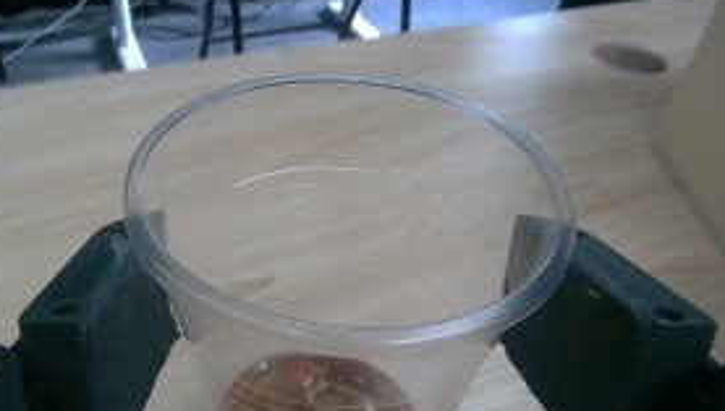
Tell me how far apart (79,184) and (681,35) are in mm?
447

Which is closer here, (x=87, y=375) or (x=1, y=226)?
(x=87, y=375)

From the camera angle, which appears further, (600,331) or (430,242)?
(430,242)

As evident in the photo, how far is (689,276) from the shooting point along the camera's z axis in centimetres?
25.4

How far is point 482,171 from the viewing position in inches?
4.35

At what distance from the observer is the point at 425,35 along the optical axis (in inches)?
16.84

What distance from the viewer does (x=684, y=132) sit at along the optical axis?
0.310 m

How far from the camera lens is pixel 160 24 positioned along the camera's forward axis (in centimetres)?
183.3

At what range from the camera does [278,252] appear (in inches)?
5.45

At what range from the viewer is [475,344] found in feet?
0.247

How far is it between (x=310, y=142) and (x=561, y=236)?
2.26 inches

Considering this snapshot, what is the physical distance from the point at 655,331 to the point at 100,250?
7.7 cm

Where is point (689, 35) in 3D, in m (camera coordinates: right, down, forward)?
(0.245, -0.128, 0.473)

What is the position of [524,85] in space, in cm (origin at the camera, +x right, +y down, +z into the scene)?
(10.0, -7.5, 38.0)

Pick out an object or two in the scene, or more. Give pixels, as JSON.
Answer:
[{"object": "upright clear plastic cup", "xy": [346, 315]}]

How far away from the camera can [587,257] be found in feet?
0.296

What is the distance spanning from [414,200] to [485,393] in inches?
3.76
